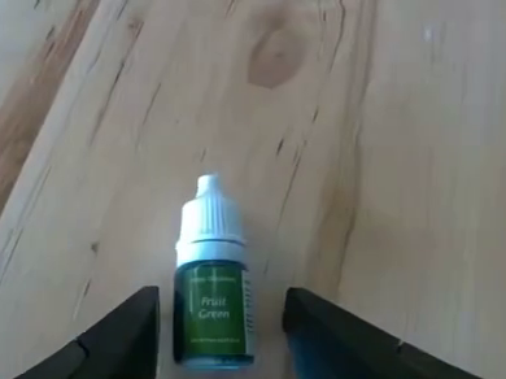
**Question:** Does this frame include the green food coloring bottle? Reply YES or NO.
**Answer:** YES

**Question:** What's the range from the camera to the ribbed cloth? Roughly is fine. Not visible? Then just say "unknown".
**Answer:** unknown

